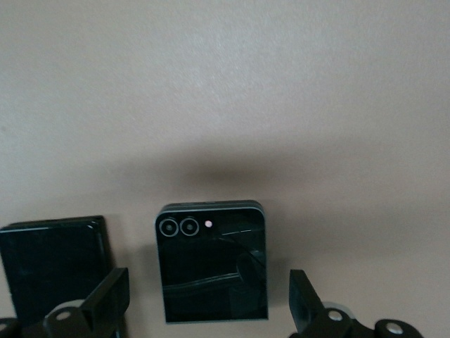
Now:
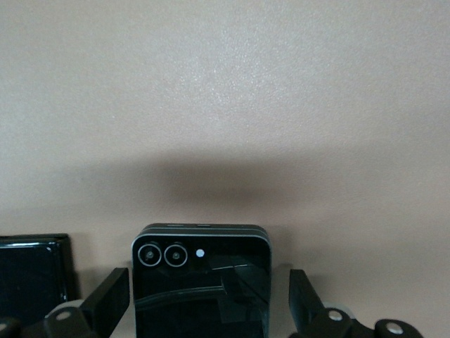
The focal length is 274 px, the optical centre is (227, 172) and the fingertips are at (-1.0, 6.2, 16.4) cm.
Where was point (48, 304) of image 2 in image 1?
[91, 271]
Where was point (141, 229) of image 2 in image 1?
[161, 208]
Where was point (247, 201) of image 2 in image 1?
[246, 181]
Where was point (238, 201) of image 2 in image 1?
[238, 182]
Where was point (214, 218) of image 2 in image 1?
[219, 196]
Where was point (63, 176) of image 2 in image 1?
[96, 169]
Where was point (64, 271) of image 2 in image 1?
[103, 244]
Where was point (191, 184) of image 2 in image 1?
[200, 170]
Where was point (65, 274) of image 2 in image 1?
[104, 246]
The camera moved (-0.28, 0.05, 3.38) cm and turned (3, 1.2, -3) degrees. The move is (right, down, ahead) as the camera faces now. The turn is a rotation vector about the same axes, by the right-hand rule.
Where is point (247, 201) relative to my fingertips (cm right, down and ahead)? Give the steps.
Match in image 1: (246, 181)
Lens distortion: small
With the camera's turn undone = (246, 181) rotated by (-3, -1.2, 3) degrees = (239, 196)
Shift in x = 239 − 247 = -8 px, too small to triangulate
Depth ≈ 14.7 cm
Right of the camera = (x − centre x) × depth / focal length = (247 − 227) × 14.7 / 274 = 1.1 cm
Down from the camera = (y − centre y) × depth / focal length = (201 − 172) × 14.7 / 274 = 1.6 cm
From the fingertips = (right, down, depth) − fingertips = (1.1, 1.6, 14.7) − (-1.0, 6.2, 16.4) = (2.1, -4.6, -1.7) cm
Between the fingers? no
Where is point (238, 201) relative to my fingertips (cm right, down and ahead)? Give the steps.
Match in image 1: (238, 182)
Lens distortion: small
With the camera's turn undone = (238, 182) rotated by (-3, -1.2, 3) degrees = (231, 197)
Shift in x = 231 − 238 = -7 px, too small to triangulate
Depth ≈ 14.7 cm
Right of the camera = (x − centre x) × depth / focal length = (238 − 227) × 14.7 / 274 = 0.6 cm
Down from the camera = (y − centre y) × depth / focal length = (201 − 172) × 14.7 / 274 = 1.6 cm
From the fingertips = (right, down, depth) − fingertips = (0.6, 1.6, 14.7) − (-1.0, 6.2, 16.4) = (1.6, -4.6, -1.7) cm
Between the fingers? no
